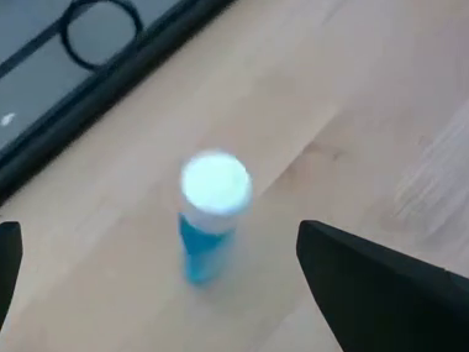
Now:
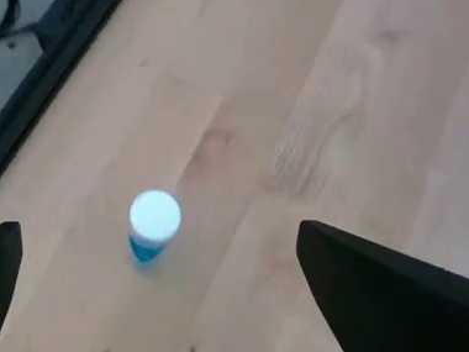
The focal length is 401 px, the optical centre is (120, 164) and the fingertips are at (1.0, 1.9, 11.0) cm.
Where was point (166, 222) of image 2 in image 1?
[227, 194]
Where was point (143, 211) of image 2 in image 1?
[201, 176]
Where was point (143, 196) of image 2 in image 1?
[203, 159]
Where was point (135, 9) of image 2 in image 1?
[251, 7]
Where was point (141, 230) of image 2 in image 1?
[195, 199]
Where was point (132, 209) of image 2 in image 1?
[186, 174]
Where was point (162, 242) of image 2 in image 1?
[224, 222]
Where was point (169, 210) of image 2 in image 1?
[234, 180]
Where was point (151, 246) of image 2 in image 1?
[210, 231]
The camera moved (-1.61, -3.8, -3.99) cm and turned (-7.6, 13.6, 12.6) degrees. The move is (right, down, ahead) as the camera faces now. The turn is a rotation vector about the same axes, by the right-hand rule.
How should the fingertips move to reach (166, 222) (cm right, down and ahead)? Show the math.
Same point in image 1: (227, 194)
Lens distortion: small
Corrected for the turn = (227, 194) rotated by (7.6, -13.6, -12.6) degrees = (128, 128)
Parallax in y = 128 − 222 = -94 px
Pixels from centre = 128 − 164 = -36 px
Depth = (focal length × move down − pixels from centre × move ahead) ÷ parallax = (401 × (-3.8) − (-36) × (-3.99)) ÷ (-94) = (-1523.8 − 143.64) ÷ (-94) = -1667.44 ÷ (-94) = 17.7 cm
Right of the camera = (x − centre x) × depth ÷ focal length = (166 − 120) × 17.7 ÷ 401 = 2.0 cm
Down from the camera = (y − centre y) × depth ÷ focal length = (222 − 164) × 17.7 ÷ 401 = 2.6 cm
Offset = (right, down, depth) − fingertips = (2.0, 2.6, 17.7) − (1.0, 1.9, 11.0) = (1.0, 0.7, 6.7) cm
Would closing now pinch that exact spot? no
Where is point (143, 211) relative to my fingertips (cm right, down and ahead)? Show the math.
Same point in image 1: (201, 176)
Lens distortion: small
Corrected for the turn = (201, 176) rotated by (7.6, -13.6, -12.6) degrees = (100, 116)
Parallax in y = 116 − 211 = -95 px
Pixels from centre = 116 − 164 = -48 px
Depth = (focal length × move down − pixels from centre × move ahead) ÷ parallax = (401 × (-3.8) − (-48) × (-3.99)) ÷ (-95) = (-1523.8 − 191.52) ÷ (-95) = -1715.32 ÷ (-95) = 18.1 cm
Right of the camera = (x − centre x) × depth ÷ focal length = (143 − 120) × 18.1 ÷ 401 = 1.0 cm
Down from the camera = (y − centre y) × depth ÷ focal length = (211 − 164) × 18.1 ÷ 401 = 2.1 cm
Offset = (right, down, depth) − fingertips = (1.0, 2.1, 18.1) − (1.0, 1.9, 11.0) = (0.0, 0.2, 7.1) cm
Would closing now pinch that exact spot? no
